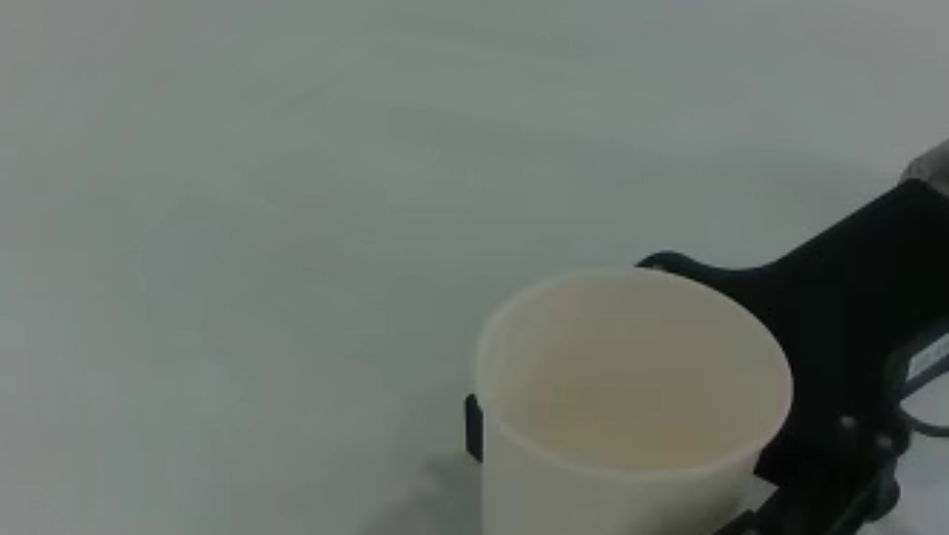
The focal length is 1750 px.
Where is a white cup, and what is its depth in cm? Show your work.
Location: (631, 389)
Edges: (475, 389), (723, 521)
Apparent size = sqrt((723 - 475)^2 + (521 - 389)^2) = 281 px
Real size: about 6.5 cm
Distance from the camera = focal length * real size / apparent size = 1750 * 6.5 / 281 = 40.5 cm
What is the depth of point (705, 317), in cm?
43.0
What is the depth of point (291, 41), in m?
0.70
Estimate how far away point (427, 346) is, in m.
0.55
